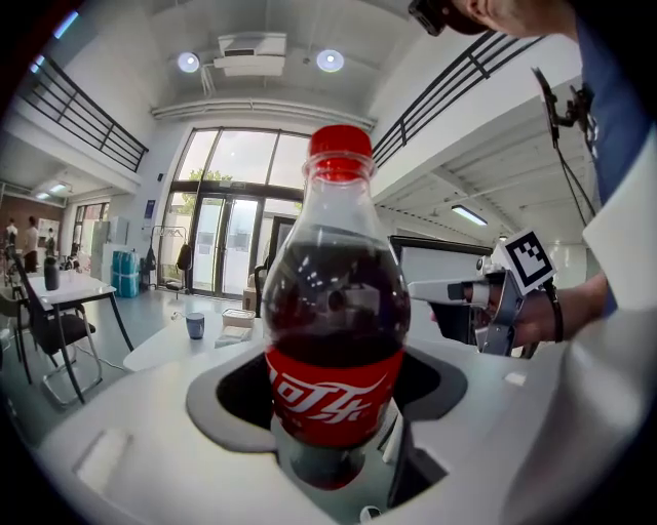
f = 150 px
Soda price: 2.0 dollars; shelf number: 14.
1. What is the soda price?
The soda price is 2.0 dollars.
2. Tell me if pixel <210, 296> is farther away than pixel <368, 167>. (yes/no)
yes
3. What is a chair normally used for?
A chair is used for sitting on.
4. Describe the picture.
A bottle of dark soda with a red cap and label stands close to the camera in a bright, high-ceilinged room with tables, chairs and glass doors, while a person's arm wearing a device reaches in from the right.
5. Can you see whether pixel <466, 209> or the bottle @ <334, 307> is farther from the camera? Answer in a sentence.
Ranking pixel <466, 209> and the bottle @ <334, 307> by depth, the farther comes out as pixel <466, 209>.
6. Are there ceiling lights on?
Yes, there are.
